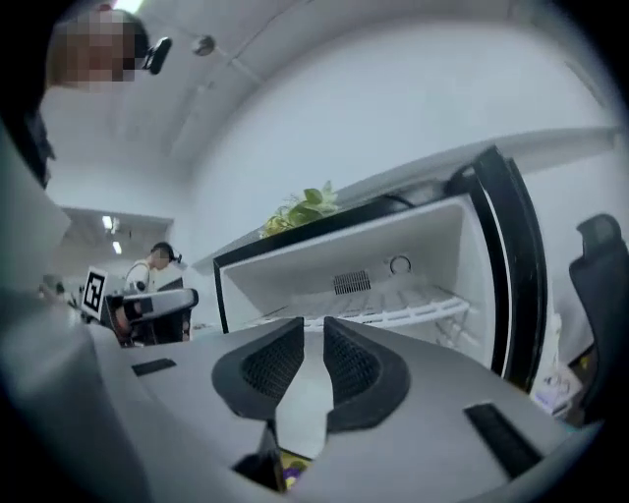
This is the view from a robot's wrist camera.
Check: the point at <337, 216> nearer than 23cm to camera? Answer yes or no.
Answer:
Yes
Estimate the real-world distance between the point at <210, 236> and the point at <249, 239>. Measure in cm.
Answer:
52.7cm
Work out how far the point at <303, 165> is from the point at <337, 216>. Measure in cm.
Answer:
73.0cm
